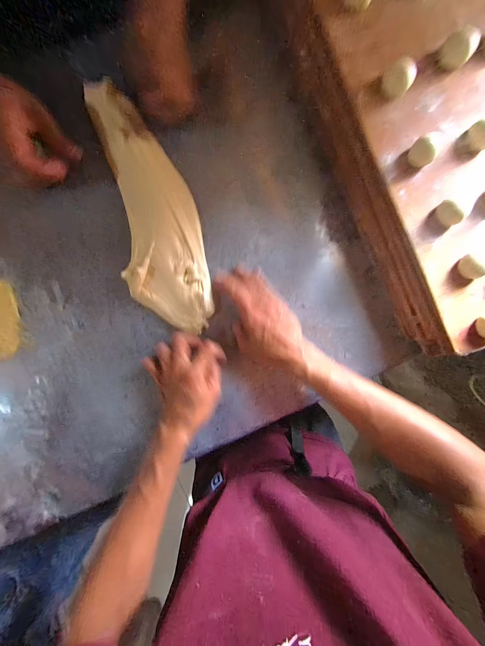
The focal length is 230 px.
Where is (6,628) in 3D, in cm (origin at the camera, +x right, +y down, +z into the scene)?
(-36.0, 46.6, 35.0)

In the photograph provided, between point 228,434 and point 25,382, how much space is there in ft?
0.994

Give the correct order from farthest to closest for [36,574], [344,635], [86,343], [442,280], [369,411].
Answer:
[36,574], [86,343], [442,280], [369,411], [344,635]

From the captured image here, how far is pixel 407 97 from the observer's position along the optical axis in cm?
29.4

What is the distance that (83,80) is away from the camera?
1.022 feet

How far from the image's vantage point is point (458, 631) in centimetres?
14.5

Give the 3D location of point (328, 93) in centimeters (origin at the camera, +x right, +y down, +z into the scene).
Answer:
(11.6, -31.0, 30.9)

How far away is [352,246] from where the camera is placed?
0.364 m

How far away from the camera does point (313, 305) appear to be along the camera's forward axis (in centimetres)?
35.5

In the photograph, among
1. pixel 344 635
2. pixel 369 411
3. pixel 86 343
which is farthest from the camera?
pixel 86 343

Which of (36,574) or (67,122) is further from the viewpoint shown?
(36,574)

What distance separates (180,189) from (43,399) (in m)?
0.363

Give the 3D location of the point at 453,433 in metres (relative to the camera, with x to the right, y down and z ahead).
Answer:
(0.225, 0.118, 0.246)

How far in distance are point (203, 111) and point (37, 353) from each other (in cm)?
42.8

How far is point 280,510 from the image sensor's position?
26.0 centimetres

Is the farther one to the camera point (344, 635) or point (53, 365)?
point (53, 365)

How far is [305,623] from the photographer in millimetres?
163

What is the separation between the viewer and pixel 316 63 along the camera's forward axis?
30.3 centimetres

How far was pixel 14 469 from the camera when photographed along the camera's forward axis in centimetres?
31.9

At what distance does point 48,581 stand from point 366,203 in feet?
2.675

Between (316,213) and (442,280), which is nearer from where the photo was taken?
(442,280)

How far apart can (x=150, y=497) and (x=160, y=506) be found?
0.021 metres

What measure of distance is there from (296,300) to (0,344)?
0.428 meters
